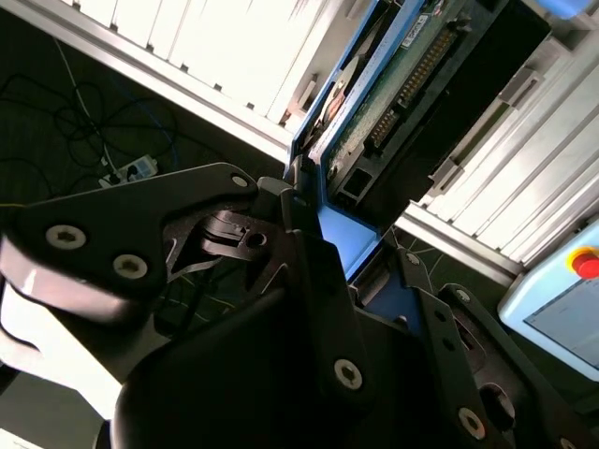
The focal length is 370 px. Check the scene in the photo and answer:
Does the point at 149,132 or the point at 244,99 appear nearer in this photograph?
the point at 244,99

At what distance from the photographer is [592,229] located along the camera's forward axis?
1.367 ft

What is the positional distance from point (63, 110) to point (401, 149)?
145.0 cm

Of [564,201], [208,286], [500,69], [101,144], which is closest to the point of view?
[500,69]

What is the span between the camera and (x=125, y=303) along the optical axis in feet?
0.21

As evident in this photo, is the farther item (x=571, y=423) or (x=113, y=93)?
(x=113, y=93)

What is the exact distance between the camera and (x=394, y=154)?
12.6cm

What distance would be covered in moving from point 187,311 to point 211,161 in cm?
65.5

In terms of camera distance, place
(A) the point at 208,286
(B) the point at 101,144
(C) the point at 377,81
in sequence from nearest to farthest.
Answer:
(C) the point at 377,81 < (B) the point at 101,144 < (A) the point at 208,286

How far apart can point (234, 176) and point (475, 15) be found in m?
0.09

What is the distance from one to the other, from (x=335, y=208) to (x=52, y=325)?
91mm

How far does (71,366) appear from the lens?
2.70 inches

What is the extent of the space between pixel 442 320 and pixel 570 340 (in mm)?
533

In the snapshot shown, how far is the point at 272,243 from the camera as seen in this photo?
0.375 ft

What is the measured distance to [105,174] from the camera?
1.36 metres

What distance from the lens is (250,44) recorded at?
37.7cm

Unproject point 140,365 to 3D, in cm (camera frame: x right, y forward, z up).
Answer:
(-2.6, 6.1, -2.4)

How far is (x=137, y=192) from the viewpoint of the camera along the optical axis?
0.284ft

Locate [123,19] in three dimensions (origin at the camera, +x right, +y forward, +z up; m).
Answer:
(-0.178, 0.372, 0.207)

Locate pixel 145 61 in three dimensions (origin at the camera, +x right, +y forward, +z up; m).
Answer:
(-0.163, 0.391, 0.172)

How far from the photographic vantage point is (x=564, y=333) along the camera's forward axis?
1.609 ft

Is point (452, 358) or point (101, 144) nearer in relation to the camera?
point (452, 358)

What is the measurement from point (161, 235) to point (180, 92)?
14.56 inches
